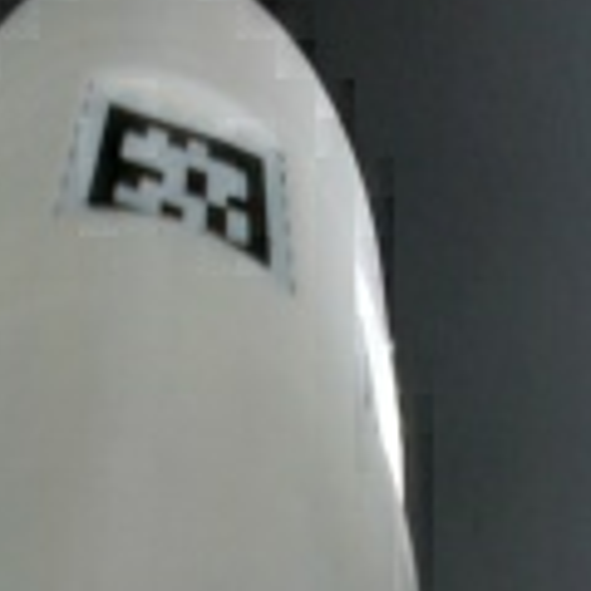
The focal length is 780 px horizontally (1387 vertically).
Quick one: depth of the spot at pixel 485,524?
16.2 centimeters.
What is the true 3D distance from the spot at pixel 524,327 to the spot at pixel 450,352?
1.5 centimeters.
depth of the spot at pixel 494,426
15.8 centimeters.
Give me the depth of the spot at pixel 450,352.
15.7 centimeters.
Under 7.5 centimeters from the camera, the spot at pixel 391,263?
No.
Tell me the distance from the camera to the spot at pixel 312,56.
15.0 centimeters.
